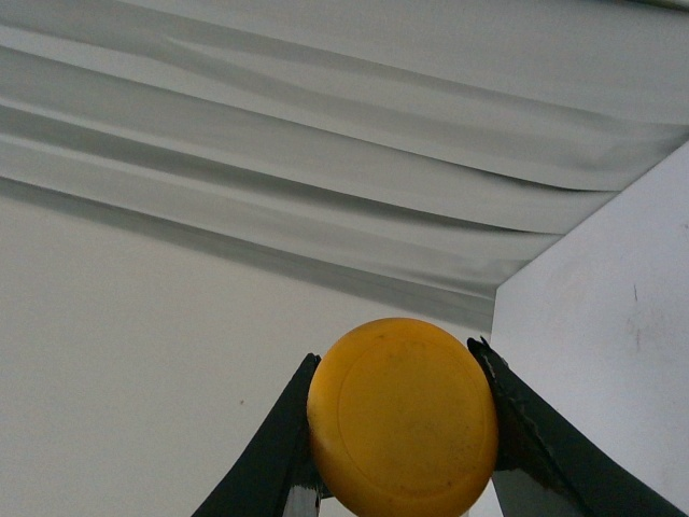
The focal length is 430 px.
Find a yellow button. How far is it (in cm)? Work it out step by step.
Location: (403, 422)
Opposite edges: (308, 417), (495, 417)
Size in pixels = 495 - 308 = 187 px
Physical size ~ 3.5 cm
Depth = focal length * physical size / size in pixels = 430 * 3.5 / 187 = 8.0 cm
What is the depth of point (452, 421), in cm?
7.6
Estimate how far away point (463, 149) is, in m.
0.47
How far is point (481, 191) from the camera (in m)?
0.54
